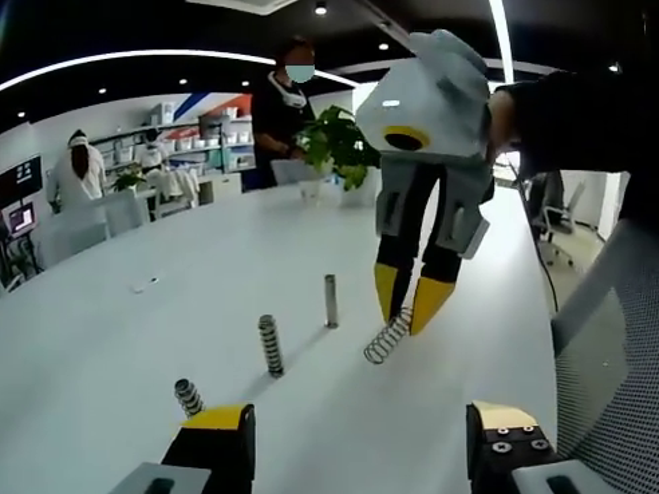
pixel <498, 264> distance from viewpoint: 17 inches
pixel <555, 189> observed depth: 82 inches
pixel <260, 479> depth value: 5 inches
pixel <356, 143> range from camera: 30 inches
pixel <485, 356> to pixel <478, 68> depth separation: 4 inches
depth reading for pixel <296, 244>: 22 inches
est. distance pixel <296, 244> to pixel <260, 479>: 18 inches
